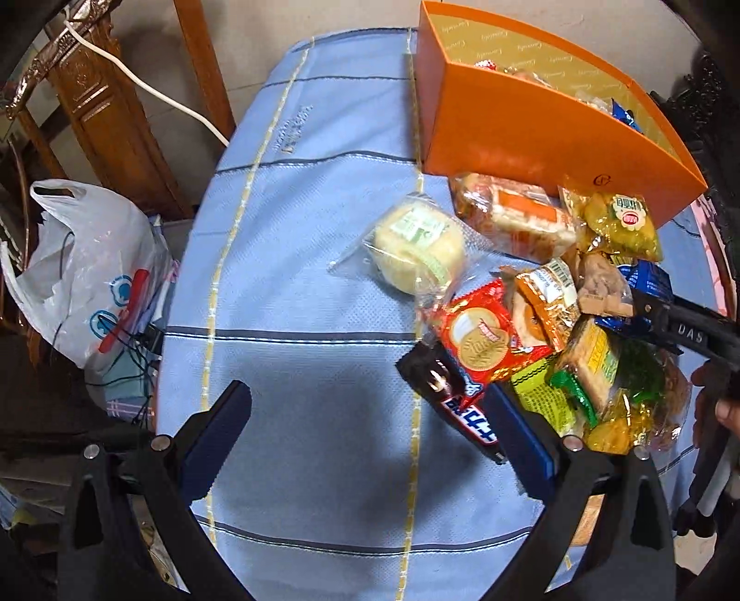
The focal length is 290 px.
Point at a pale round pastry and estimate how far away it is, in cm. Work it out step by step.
Location: (417, 238)
Edges: (389, 214), (449, 282)
Size in pixels = √((449 - 389)² + (282 - 214)²) = 91 px
Actual size ≈ 5.7 cm
Distance from the camera = focal length · actual size / size in pixels = 290 · 5.7 / 91 = 18.2 cm
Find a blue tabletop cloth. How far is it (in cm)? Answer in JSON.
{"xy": [319, 508], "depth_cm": 16.1}
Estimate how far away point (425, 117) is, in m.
0.209
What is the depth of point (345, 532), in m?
0.155
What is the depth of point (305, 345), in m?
0.192
